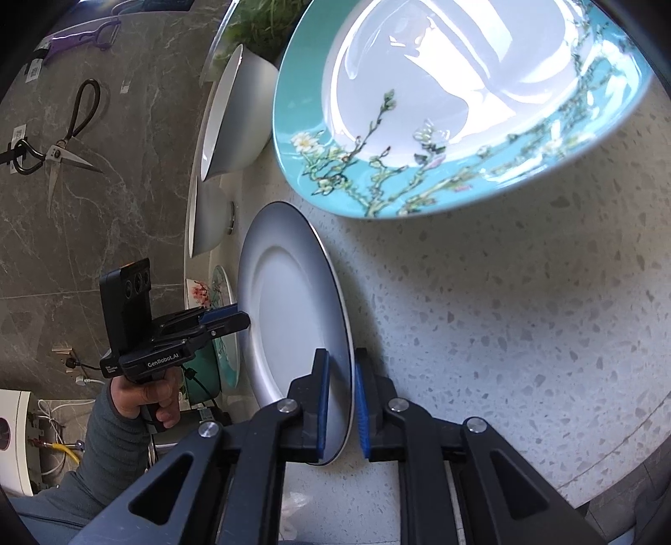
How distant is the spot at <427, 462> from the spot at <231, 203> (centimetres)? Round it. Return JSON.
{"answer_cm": 40}
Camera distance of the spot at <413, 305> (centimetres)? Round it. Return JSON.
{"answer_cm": 11}
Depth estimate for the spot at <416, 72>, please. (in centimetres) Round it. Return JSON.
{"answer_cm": 9}
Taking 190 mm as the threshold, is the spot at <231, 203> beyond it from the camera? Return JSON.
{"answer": true}
